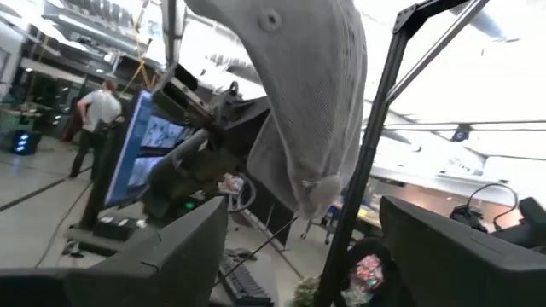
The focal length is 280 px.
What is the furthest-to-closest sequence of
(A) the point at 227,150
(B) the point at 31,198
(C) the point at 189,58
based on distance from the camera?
(C) the point at 189,58 > (B) the point at 31,198 > (A) the point at 227,150

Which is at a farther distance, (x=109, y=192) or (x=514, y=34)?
(x=514, y=34)

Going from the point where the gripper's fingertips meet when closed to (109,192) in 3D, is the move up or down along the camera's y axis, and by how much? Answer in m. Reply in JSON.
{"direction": "down", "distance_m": 0.100}

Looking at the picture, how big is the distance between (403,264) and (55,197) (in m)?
4.83

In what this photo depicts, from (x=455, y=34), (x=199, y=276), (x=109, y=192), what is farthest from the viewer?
(x=109, y=192)

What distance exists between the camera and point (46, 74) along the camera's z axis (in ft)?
16.05

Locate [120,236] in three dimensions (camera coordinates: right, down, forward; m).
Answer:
(-0.540, 0.281, 0.959)

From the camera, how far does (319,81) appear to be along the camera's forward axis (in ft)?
0.38

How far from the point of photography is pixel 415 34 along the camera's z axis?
2.388 feet

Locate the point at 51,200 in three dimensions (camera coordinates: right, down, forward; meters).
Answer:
(-2.952, 0.588, 3.606)

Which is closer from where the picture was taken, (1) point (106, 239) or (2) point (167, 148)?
(1) point (106, 239)

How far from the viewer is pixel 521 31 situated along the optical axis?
1.95 metres

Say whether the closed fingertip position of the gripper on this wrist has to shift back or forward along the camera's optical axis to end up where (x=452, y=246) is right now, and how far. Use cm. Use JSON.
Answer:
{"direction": "back", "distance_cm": 4.2}

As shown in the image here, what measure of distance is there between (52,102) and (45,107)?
14.9 centimetres

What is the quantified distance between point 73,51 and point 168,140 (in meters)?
5.16

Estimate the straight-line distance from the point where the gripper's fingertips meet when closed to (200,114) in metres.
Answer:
0.18

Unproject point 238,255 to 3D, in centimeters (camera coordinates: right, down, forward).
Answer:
(-17.5, 47.1, 131.1)

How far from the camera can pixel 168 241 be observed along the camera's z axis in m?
0.07

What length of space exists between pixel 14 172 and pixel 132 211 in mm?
4312

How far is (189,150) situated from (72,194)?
4797mm

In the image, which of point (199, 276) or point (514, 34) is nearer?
point (199, 276)

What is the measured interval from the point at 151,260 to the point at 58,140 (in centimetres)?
670.4

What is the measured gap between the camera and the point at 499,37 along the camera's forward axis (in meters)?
2.02

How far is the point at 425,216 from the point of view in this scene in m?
0.08

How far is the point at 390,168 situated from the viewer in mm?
5211

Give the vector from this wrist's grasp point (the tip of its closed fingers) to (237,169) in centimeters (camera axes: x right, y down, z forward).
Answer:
(-5.1, -0.5, 19.3)

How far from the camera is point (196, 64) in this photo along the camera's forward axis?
15.326 feet
